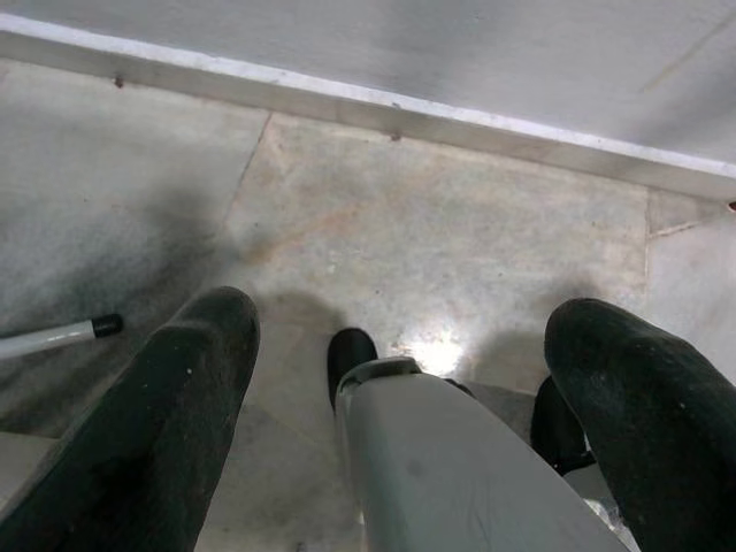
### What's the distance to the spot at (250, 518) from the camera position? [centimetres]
62 centimetres

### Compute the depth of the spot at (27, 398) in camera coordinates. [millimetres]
605 millimetres

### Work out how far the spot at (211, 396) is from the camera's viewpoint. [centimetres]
7 centimetres

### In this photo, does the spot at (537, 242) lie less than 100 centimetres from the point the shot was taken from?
yes

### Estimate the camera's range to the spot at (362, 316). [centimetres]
65 centimetres

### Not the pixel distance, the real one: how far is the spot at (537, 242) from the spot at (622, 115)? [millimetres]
211 millimetres

